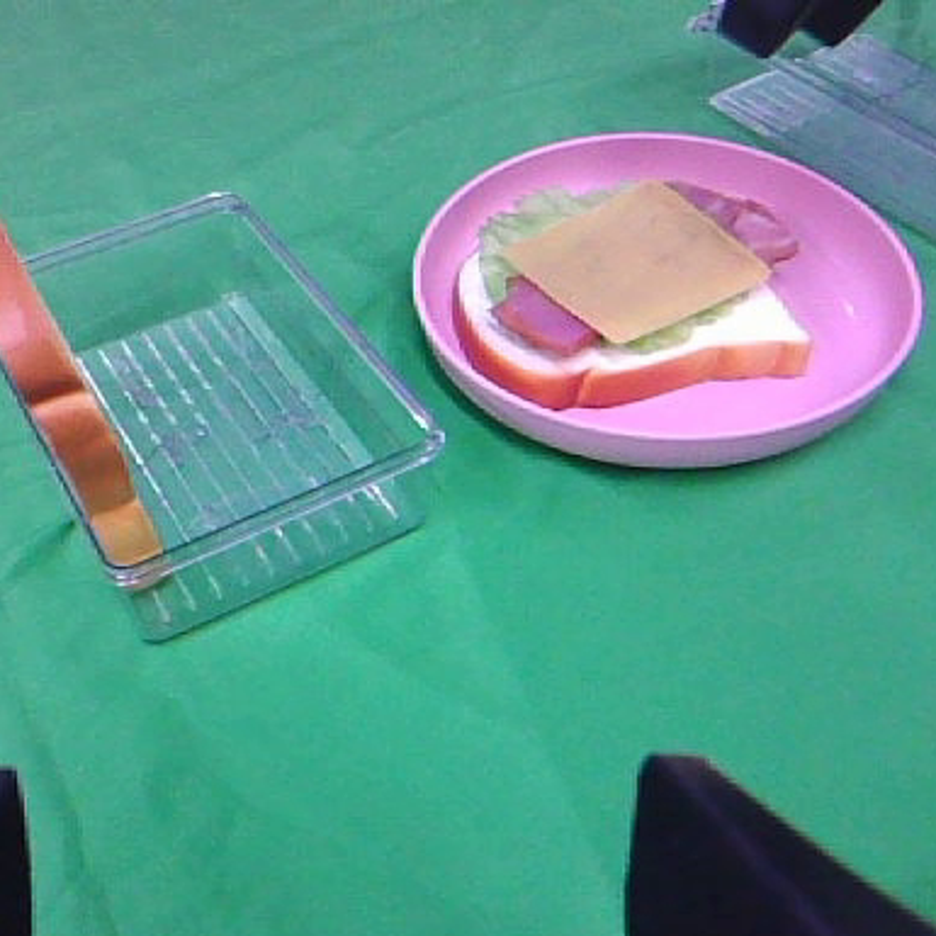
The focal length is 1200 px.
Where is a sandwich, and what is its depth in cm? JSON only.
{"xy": [628, 292], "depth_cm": 50.3}
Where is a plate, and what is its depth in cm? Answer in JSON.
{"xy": [849, 285], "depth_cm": 53.0}
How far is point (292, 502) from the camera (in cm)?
42.4
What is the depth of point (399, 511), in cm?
46.7
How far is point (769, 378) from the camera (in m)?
0.51
